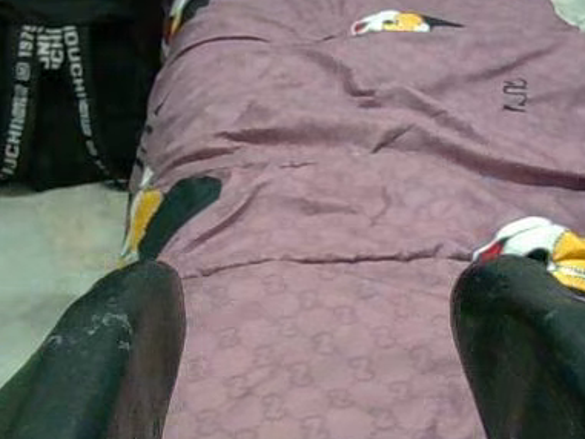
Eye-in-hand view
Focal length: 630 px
Am I right that the spot at 198,80 is closer to the camera than the spot at 492,232, or not? Yes or no?
No.
I want to know how far the spot at 43,307 is from the camera. Measure in meters. Round it.
0.97m.
The spot at 381,177 and the spot at 312,103: which of them is farther from the lens?
The spot at 312,103.
What depth would a depth sensor at the camera report for the spot at 266,69 (meters)? Round it.
0.68m.
camera to the spot at 575,122 distance pls
Measure in meters. Round it.
0.60m.
